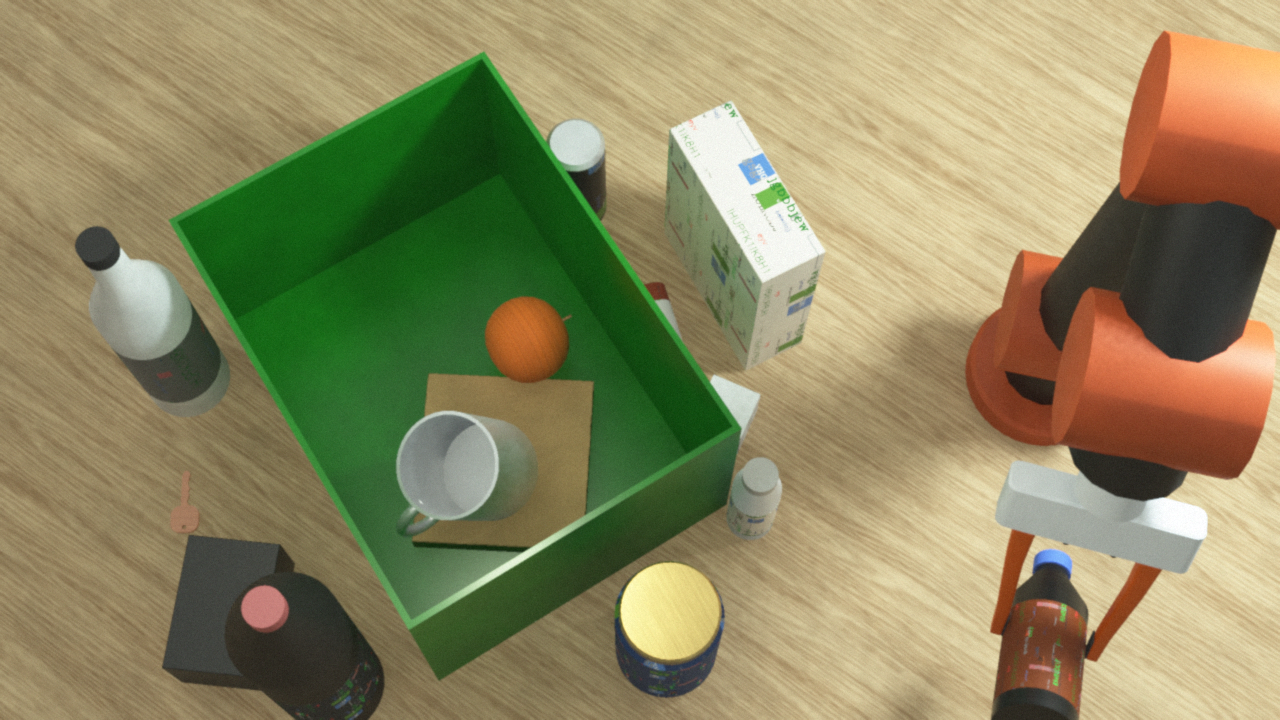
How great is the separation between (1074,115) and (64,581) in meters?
1.052

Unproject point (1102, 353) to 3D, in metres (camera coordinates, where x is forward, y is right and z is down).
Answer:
(1.063, 0.287, -0.004)

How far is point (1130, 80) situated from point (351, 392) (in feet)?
2.709

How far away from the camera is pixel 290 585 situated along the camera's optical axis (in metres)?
1.254

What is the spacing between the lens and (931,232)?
1.647 metres

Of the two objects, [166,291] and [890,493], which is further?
[890,493]

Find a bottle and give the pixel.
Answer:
(754, 499)

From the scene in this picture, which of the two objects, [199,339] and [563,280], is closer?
[199,339]

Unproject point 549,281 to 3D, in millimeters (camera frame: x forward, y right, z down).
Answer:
(1623, -86, -74)

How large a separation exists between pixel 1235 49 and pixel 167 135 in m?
1.051

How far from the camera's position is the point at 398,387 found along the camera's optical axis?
158.4cm

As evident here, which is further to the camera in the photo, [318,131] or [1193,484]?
[318,131]

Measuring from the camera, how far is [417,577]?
1.521m

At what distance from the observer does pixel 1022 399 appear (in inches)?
61.04

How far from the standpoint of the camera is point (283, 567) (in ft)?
4.867

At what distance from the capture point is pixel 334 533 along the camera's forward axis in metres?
1.538

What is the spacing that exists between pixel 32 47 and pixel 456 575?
0.698 meters

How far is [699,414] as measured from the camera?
1.429m
